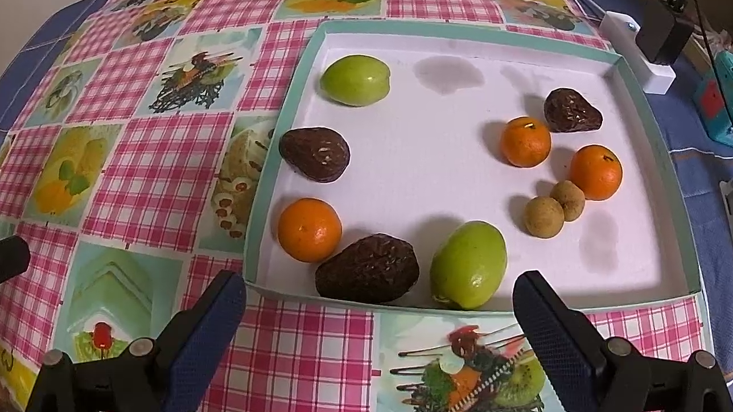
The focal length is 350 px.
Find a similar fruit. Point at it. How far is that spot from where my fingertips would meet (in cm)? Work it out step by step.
Where the fingertips would meet: pixel (379, 273), depth ≈ 12.9 cm
Similar fruit: pixel (310, 229), depth ≈ 18.3 cm
Forward = object depth - fingertip depth = 18.3 - 12.9 = 5.4 cm
Right of the fingertips ≈ -3.7 cm
Down from the fingertips ≈ -0.9 cm
Distance = sqrt(forward^2 + right^2 + down^2) = sqrt(5.4^2 + (-3.7)^2 + (-0.9)^2) = 6.6 cm
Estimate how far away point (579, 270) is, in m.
0.190
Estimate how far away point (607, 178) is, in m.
0.192
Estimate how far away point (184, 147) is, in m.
0.253
